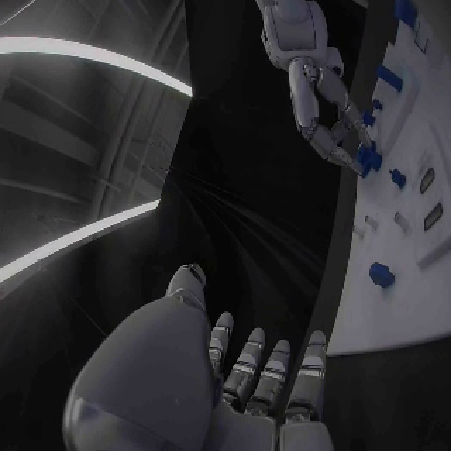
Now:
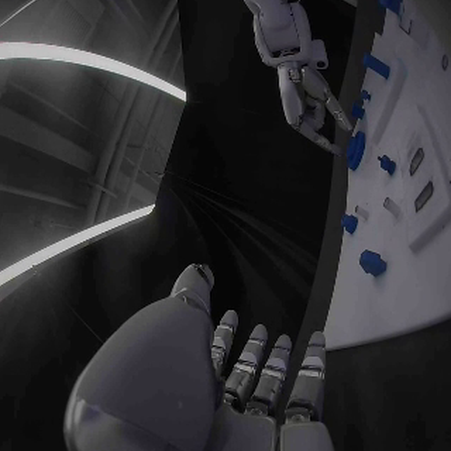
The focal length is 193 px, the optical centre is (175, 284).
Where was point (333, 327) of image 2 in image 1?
[339, 334]
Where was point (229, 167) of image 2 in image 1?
[234, 163]
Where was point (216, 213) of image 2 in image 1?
[221, 210]
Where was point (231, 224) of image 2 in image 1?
[237, 222]
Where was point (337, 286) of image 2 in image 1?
[345, 293]
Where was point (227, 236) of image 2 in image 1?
[232, 233]
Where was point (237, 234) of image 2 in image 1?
[242, 232]
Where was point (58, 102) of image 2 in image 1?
[62, 96]
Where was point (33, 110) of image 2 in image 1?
[37, 104]
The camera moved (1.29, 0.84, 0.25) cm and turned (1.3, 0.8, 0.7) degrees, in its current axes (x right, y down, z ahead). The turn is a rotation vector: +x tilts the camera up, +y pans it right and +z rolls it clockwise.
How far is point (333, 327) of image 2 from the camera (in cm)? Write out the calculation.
In image 1: (339, 334)
Lens distortion: too large to triangulate
Depth ≈ 17.8 cm
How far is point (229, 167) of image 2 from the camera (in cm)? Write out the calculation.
In image 1: (234, 163)
Lens distortion: too large to triangulate
Depth ≈ 126.7 cm
